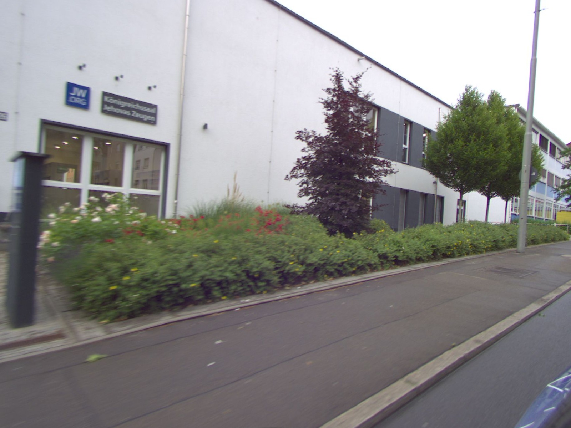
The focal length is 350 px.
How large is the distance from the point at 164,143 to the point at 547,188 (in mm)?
43262

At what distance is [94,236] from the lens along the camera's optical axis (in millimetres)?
5761

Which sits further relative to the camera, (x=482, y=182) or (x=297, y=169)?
(x=482, y=182)

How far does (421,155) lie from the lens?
2294cm

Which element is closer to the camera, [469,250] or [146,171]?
[469,250]

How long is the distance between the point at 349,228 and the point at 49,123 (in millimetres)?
9128

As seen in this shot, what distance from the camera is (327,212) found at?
11133 mm

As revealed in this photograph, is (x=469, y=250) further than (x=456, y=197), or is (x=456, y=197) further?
(x=456, y=197)

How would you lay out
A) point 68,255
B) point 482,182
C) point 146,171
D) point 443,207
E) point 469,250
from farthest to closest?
point 443,207, point 482,182, point 146,171, point 469,250, point 68,255

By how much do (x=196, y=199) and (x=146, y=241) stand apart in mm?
5983

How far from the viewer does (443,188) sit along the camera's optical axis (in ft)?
82.9

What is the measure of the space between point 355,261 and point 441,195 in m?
20.7

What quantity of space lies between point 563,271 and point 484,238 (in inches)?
118

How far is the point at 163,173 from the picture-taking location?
11573 mm

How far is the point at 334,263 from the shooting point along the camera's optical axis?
716cm

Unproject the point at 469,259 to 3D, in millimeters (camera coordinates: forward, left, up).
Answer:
(9963, -5062, -1203)

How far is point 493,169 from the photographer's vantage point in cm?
1749

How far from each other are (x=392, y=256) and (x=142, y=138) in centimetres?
802

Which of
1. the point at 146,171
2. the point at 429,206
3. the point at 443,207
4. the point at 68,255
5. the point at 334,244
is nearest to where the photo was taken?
the point at 68,255

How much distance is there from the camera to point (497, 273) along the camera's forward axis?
7972 mm

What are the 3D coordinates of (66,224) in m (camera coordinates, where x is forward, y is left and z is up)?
(5.74, 3.62, -0.17)

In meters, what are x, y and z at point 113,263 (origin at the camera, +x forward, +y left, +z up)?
(4.25, 2.09, -0.58)

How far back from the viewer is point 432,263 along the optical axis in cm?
882
